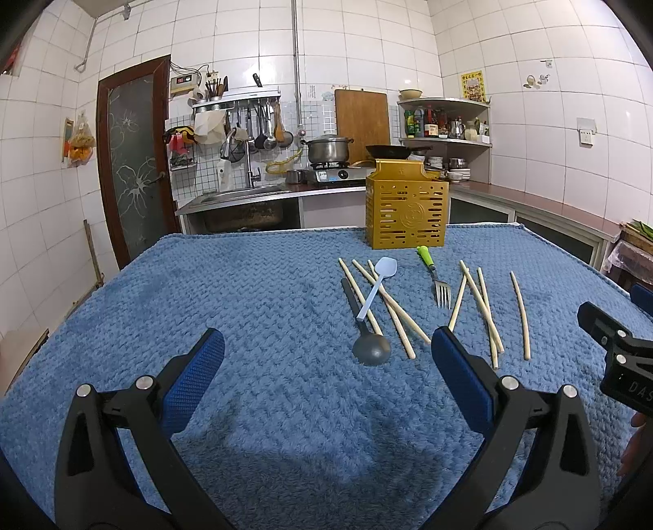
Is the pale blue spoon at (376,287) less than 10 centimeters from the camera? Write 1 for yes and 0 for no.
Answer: 0
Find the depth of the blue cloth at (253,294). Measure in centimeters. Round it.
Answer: 34 centimeters
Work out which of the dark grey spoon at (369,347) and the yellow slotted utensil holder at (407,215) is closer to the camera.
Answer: The dark grey spoon
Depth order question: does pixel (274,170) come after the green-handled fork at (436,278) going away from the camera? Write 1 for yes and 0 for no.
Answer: 1
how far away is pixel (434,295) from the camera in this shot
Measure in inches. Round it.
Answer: 12 inches
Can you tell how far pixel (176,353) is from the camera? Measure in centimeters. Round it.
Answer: 22 centimeters
